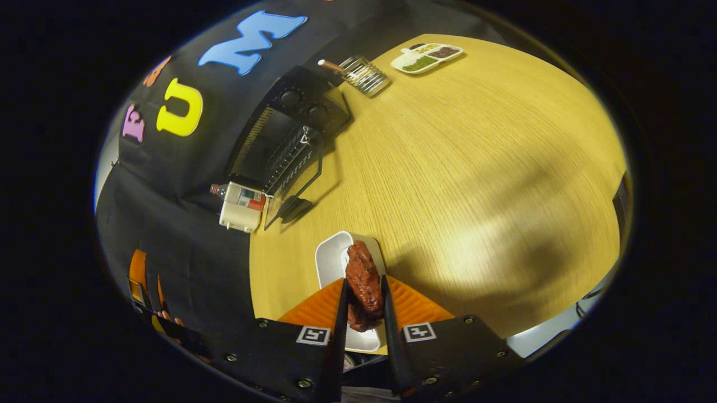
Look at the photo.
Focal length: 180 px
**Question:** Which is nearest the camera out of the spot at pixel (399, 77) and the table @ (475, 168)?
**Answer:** table @ (475, 168)

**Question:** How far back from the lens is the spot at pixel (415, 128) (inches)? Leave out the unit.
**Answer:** 8.3

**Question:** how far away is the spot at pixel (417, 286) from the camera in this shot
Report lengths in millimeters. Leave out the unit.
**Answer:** 150

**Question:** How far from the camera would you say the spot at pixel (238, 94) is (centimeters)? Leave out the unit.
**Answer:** 40.3

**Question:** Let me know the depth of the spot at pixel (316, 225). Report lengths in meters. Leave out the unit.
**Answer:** 0.306

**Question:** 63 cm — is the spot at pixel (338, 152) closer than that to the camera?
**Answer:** yes

